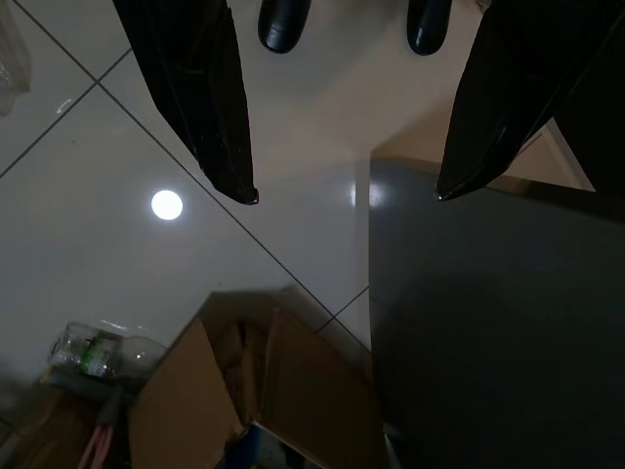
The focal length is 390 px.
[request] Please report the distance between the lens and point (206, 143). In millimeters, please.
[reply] 78 mm.
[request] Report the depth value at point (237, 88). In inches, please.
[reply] 3.3 in.
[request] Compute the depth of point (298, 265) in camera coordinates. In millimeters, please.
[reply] 741 mm.
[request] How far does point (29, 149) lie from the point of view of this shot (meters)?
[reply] 0.589 m.
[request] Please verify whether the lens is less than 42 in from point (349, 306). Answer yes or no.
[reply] Yes.
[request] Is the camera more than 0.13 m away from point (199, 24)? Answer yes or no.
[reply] No.
